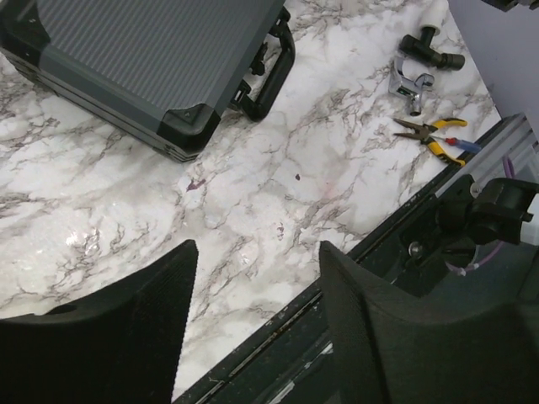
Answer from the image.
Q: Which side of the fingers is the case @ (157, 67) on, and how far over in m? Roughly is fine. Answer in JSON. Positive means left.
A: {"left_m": 0.11}
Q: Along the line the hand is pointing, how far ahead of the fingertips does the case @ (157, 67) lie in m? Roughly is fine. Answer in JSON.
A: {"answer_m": 0.23}
